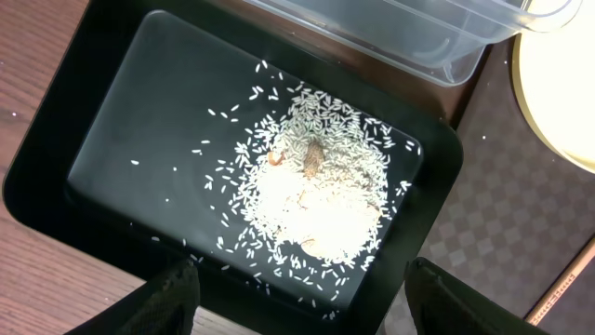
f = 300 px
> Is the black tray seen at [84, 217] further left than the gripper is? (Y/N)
Y
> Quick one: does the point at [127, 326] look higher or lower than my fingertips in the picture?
lower
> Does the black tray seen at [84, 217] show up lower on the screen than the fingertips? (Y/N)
N
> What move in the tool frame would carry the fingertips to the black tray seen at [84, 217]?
16.8 cm to the left, 6.5 cm down, 12.2 cm forward
